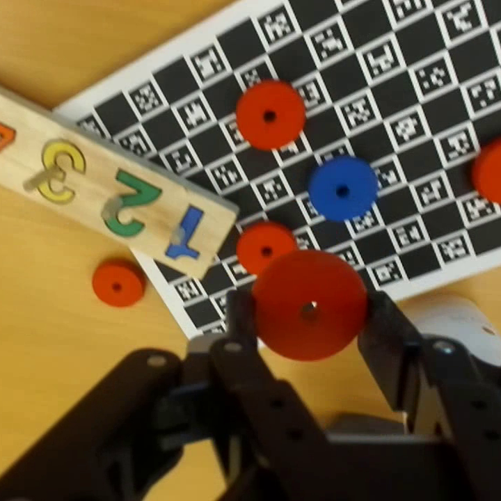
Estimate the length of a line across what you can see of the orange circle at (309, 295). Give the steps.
Physical span ≈ 3.6 cm
Endpoints: (309, 250), (309, 360)
Span in pixels = 360 - 250 = 110 px
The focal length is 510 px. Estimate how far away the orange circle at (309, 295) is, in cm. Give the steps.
Distance = focal length × physical span / span in pixels = 510 × 3.6 / 110 = 16.7 cm
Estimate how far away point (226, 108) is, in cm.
28.1
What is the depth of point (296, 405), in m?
0.10
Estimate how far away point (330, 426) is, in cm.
38.5
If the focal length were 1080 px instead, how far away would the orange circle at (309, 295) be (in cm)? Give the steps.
Distance = focal length × physical span / span in pixels = 1080 × 3.6 / 110 = 35.3 cm
